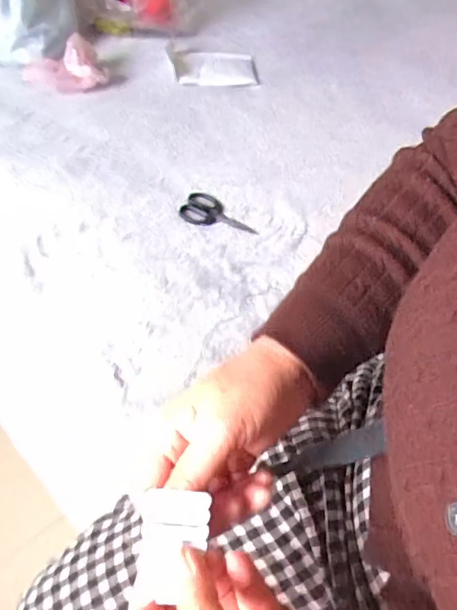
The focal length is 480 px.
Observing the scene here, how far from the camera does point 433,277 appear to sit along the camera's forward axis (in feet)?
0.780

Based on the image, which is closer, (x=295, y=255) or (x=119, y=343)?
(x=119, y=343)

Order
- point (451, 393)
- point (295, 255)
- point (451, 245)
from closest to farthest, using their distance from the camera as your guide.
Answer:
1. point (451, 393)
2. point (451, 245)
3. point (295, 255)

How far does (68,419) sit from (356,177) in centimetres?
55.6

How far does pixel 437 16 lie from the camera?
108.1cm

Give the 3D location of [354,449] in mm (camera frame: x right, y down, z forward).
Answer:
(81, 93, 309)

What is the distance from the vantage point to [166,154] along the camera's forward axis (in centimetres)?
76.7

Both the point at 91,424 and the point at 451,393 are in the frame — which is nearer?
the point at 451,393

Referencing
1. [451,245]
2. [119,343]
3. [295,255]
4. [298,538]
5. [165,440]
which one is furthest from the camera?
[295,255]

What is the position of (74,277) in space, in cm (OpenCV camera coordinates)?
(-19.2, -3.5, 58.9)

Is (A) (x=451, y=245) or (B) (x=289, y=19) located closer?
(A) (x=451, y=245)

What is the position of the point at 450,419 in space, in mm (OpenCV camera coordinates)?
(94, 48, 204)

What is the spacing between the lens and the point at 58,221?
653 millimetres

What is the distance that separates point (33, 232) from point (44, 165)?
0.462 ft

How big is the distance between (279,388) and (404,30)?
1.065 meters

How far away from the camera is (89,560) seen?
361 millimetres

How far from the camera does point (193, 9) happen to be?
1011 millimetres

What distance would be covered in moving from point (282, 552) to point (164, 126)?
68.3 cm

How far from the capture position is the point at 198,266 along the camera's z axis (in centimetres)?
64.0

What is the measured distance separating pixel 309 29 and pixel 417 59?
0.241 m

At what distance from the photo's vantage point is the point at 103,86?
0.855m

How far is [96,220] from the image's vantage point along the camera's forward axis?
65.5 centimetres

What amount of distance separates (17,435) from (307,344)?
37.6cm
